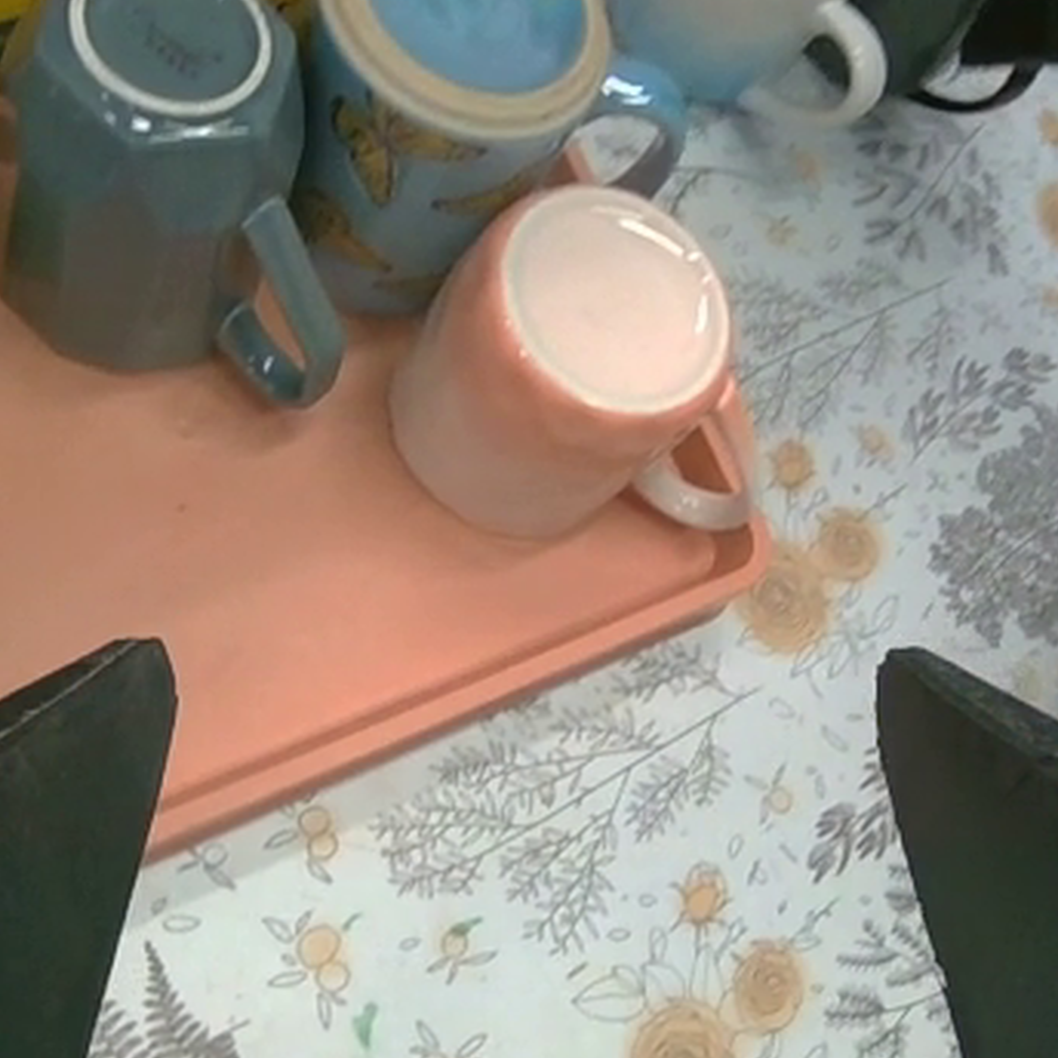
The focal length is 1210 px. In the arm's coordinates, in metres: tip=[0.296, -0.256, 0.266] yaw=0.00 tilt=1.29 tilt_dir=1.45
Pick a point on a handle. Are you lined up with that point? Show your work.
Handle: pixel (287, 379)
Spot straight below the gripper: (196, 872)
Offset right in the picture ≈ 0.003 m
Offset up in the picture ≈ 0.137 m
Picture right, in the arm's axes = (cos(yaw), sin(yaw)) = (cos(0.00), sin(0.00)) = (1.000, 0.000)
Picture up, in the arm's axes = (-sin(yaw), cos(yaw)) = (0.000, 1.000)
Move = offset right × picture right + offset up × picture up = 0.003 × (1.000, 0.000) + 0.137 × (0.000, 1.000) = (0.003, 0.137) m
New position = tip + move = (0.296, -0.256) + (0.003, 0.137) = (0.299, -0.119) m
Length of the move = √(0.003² + 0.137²) = 0.137 m
Lined up (within 0.02 m)? 0.137 ≥ 0.02, so no
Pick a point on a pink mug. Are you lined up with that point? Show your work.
Pink mug: pixel (567, 364)
Spot straight below the gripper: (196, 872)
Offset right in the picture ≈ 0.067 m
Offset up in the picture ≈ 0.127 m
Picture right, in the arm's axes = (cos(yaw), sin(yaw)) = (cos(0.00), sin(0.00)) = (1.000, 0.000)
Picture up, in the arm's axes = (-sin(yaw), cos(yaw)) = (0.000, 1.000)
Move = offset right × picture right + offset up × picture up = 0.067 × (1.000, 0.000) + 0.127 × (0.000, 1.000) = (0.067, 0.127) m
New position = tip + move = (0.296, -0.256) + (0.067, 0.127) = (0.363, -0.129) m
Length of the move = √(0.067² + 0.127²) = 0.144 m
Lined up (within 0.02 m)? 0.144 ≥ 0.02, so no
